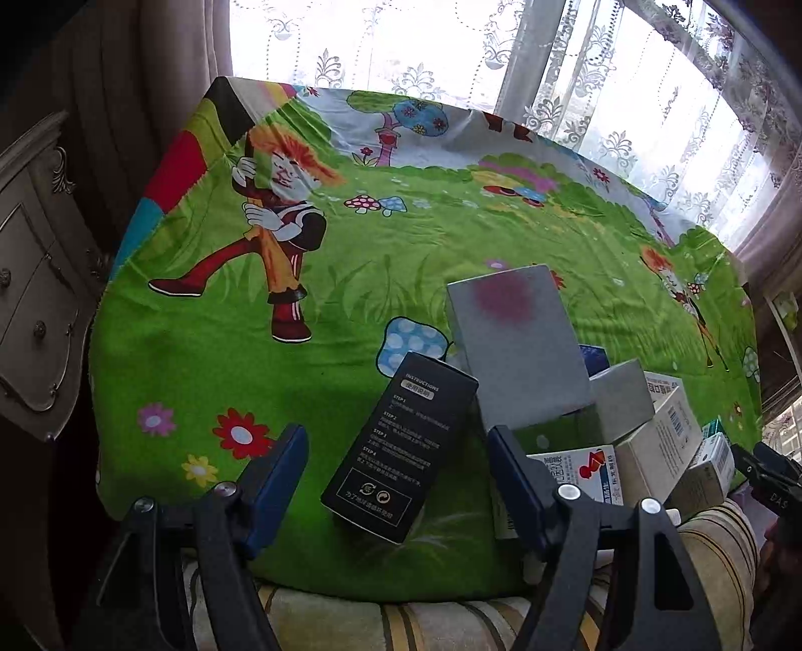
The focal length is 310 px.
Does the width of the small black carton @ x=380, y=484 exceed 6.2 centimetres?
nope
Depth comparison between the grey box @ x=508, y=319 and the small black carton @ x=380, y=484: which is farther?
The grey box sits farther back.
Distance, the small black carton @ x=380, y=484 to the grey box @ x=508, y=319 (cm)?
Estimated: 10.8 centimetres.
